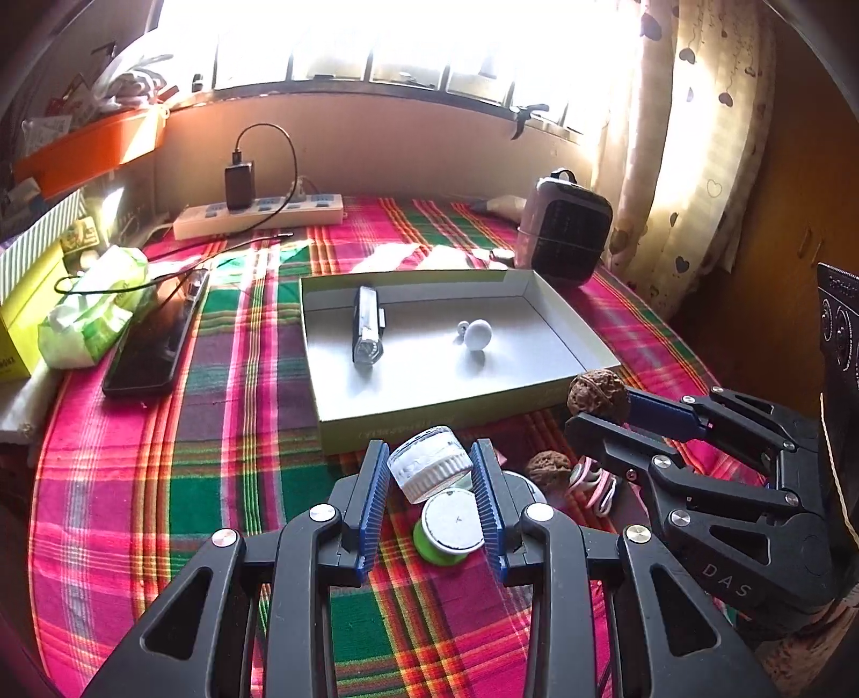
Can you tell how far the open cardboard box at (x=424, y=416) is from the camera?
Around 18.7 cm.

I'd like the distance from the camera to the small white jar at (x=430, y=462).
Around 10.4 cm.

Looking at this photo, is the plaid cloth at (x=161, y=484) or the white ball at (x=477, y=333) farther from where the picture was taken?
The white ball.

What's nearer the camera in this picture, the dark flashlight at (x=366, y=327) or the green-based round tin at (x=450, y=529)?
The green-based round tin.

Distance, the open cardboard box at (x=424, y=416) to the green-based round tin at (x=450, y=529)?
Around 6.8 cm.

